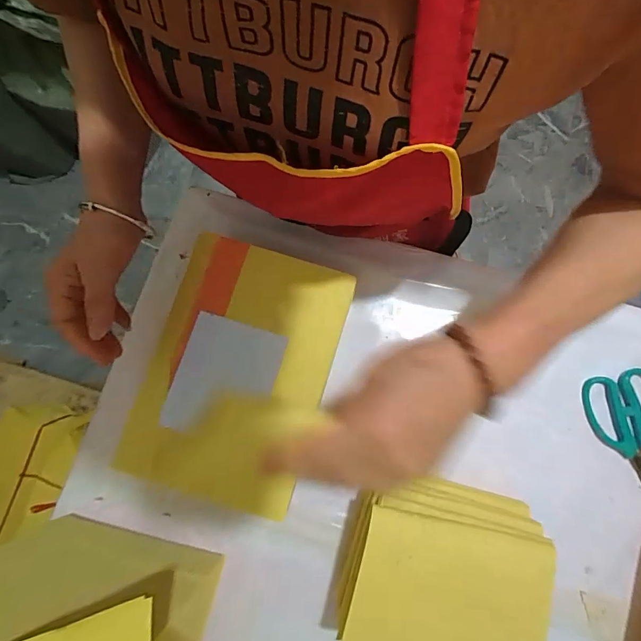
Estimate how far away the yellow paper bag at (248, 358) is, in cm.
37.0
